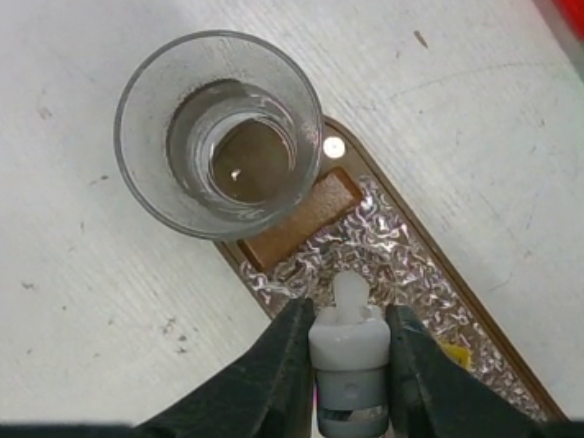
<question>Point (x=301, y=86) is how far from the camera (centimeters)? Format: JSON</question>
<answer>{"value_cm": 26.1}</answer>
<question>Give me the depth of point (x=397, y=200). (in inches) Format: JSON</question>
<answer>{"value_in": 14.3}</answer>
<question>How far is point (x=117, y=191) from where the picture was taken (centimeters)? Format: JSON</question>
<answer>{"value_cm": 40.4}</answer>
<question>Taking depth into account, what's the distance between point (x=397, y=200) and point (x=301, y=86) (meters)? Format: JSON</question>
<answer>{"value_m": 0.123}</answer>
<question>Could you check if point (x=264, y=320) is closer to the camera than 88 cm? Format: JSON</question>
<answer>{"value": true}</answer>
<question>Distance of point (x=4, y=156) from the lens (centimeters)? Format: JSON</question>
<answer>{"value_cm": 41.0}</answer>
